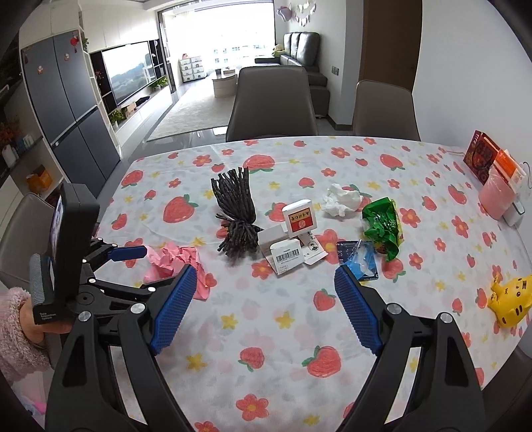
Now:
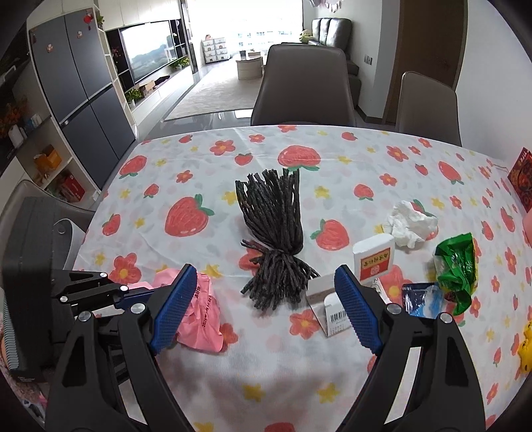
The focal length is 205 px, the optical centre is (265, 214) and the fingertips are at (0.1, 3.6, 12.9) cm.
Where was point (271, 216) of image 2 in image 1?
[234, 198]
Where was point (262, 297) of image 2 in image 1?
[230, 248]
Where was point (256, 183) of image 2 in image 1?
[224, 179]
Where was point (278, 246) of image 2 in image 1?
[239, 218]
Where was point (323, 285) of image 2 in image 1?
[269, 237]
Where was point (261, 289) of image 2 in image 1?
[229, 243]
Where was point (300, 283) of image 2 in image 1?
[255, 239]
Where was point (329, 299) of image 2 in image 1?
[273, 246]
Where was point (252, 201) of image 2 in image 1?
[222, 190]
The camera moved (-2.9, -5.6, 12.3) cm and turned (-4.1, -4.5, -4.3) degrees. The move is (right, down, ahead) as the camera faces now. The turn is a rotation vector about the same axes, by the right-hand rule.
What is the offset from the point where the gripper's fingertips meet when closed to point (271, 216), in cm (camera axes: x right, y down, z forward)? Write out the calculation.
Same point in image 1: (234, 198)
Lens distortion: small
Without the rotation = (234, 198) rotated by (4.1, 4.5, 4.3) degrees = (252, 182)
Parallax in y = 182 - 216 = -34 px
Pixels from centre = 182 - 214 = -32 px
Depth = (focal length * move down - pixels from centre * move ahead) / parallax = (205 * (-5.6) - (-32) * 12.3) / (-34) = (-1148 - (-393.6)) / (-34) = -754.4 / (-34) = 22.2 cm
Right of the camera = (x - centre x) * depth / focal length = (271 - 265) * 22.2 / 205 = 0.6 cm
Down from the camera = (y - centre y) * depth / focal length = (216 - 214) * 22.2 / 205 = 0.2 cm
Offset = (right, down, depth) - fingertips = (0.6, 0.2, 22.2) - (0.1, 3.6, 12.9) = (0.5, -3.4, 9.3) cm
Between the fingers? no
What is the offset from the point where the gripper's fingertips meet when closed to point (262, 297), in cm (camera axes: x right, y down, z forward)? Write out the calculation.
Same point in image 1: (230, 248)
Lens distortion: small
Without the rotation = (230, 248) rotated by (4.1, 4.5, 4.3) degrees = (245, 231)
Parallax in y = 231 - 297 = -66 px
Pixels from centre = 231 - 214 = 17 px
Depth = (focal length * move down - pixels from centre * move ahead) / parallax = (205 * (-5.6) - 17 * 12.3) / (-66) = (-1148 - 209.1) / (-66) = -1357.1 / (-66) = 20.6 cm
Right of the camera ≈ -0.4 cm
Down from the camera ≈ 8.9 cm
Offset = (right, down, depth) - fingertips = (-0.4, 8.9, 20.6) - (0.1, 3.6, 12.9) = (-0.5, 5.3, 7.7) cm
Between the fingers? no
